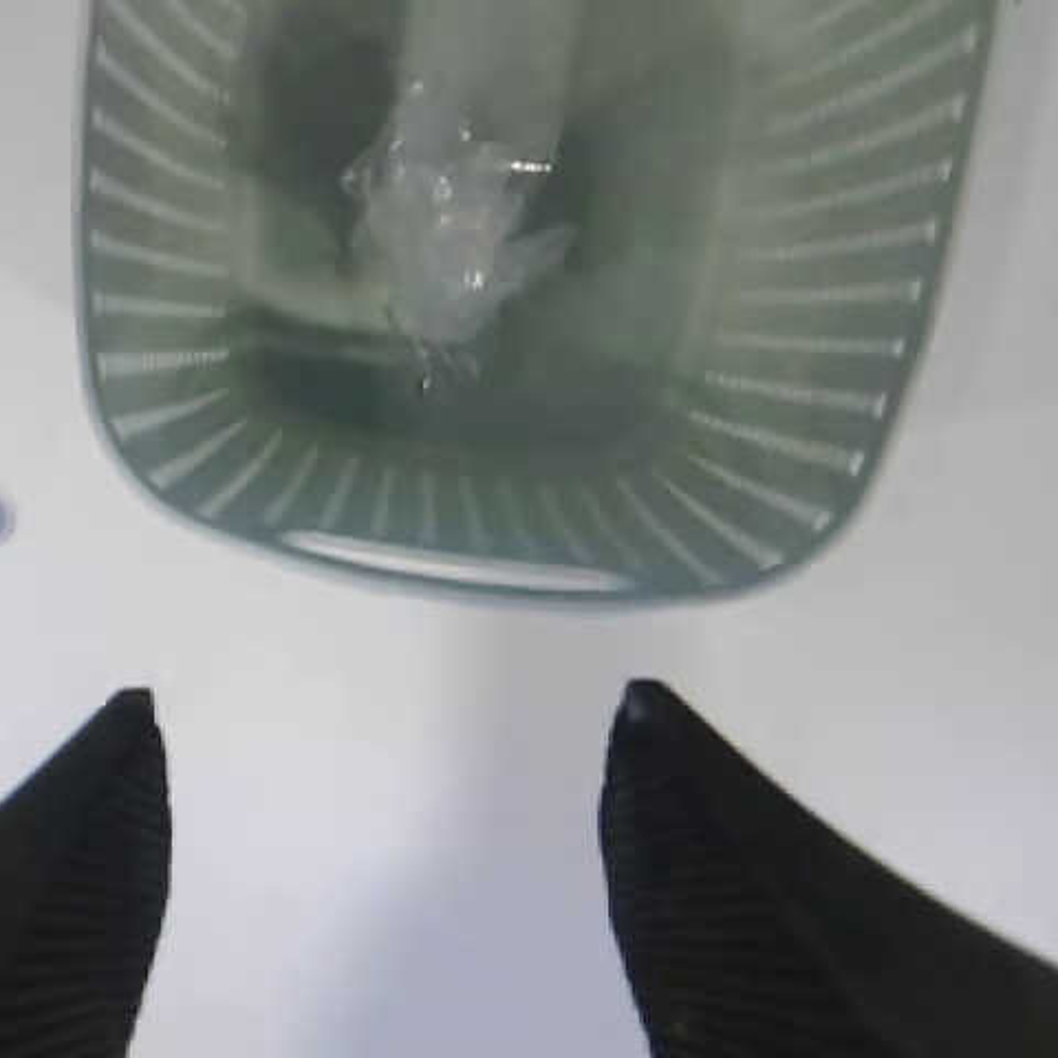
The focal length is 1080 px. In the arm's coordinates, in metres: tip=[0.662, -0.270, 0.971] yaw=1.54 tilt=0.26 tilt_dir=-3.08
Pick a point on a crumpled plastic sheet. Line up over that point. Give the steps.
Crumpled plastic sheet: at (441, 210)
Going straight down, the gripper lands at: (385, 517)
Gap right in the picture ≈ 0.015 m
Gap up in the picture ≈ 0.069 m
Picture right, in the arm's axes = (cos(yaw), sin(yaw)) = (cos(1.54), sin(1.54)) = (0.031, 1.000)
Picture up, in the arm's axes = (-sin(yaw), cos(yaw)) = (-1.000, 0.031)
Move = gap right × picture right + gap up × picture up = 0.015 × (0.031, 1.000) + 0.069 × (-1.000, 0.031) = (-0.069, 0.017) m
Goal = tip + move = (0.662, -0.270) + (-0.069, 0.017) = (0.593, -0.253) m
Distance to move = √((-0.069)² + 0.017²) = 0.071 m
Lined up before moving (within 0.02 m)? 0.071 ≥ 0.02, so no
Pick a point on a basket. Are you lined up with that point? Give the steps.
Basket: at (344, 541)
Going straight down, the gripper lands at: (385, 517)
Gap right in the picture ≈ -0.008 m
Gap up in the picture ≈ -0.002 m
Picture right, in the arm's axes = (cos(yaw), sin(yaw)) = (cos(1.54), sin(1.54)) = (0.031, 1.000)
Picture up, in the arm's axes = (-sin(yaw), cos(yaw)) = (-1.000, 0.031)
Move = gap right × picture right + gap up × picture up = -0.008 × (0.031, 1.000) + (-0.002) × (-1.000, 0.031) = (0.002, -0.008) m
Goal = tip + move = (0.662, -0.270) + (0.002, -0.008) = (0.664, -0.278) m
Distance to move = √(0.002² + (-0.008)²) = 0.008 m
Lined up (within 0.02 m)? 0.008 < 0.02, so yes
